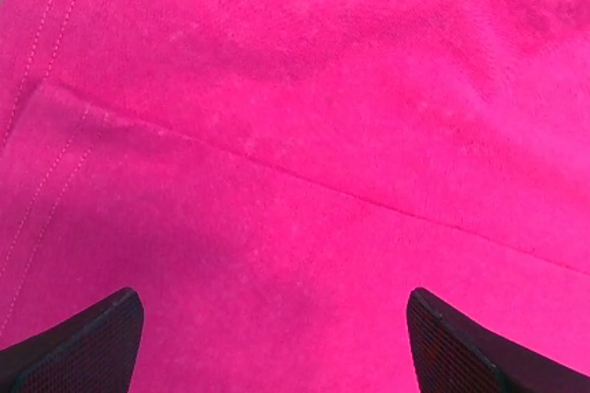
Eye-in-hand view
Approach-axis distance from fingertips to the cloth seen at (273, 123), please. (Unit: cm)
9.0
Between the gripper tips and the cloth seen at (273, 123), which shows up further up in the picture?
the cloth seen at (273, 123)
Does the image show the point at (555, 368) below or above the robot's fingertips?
below
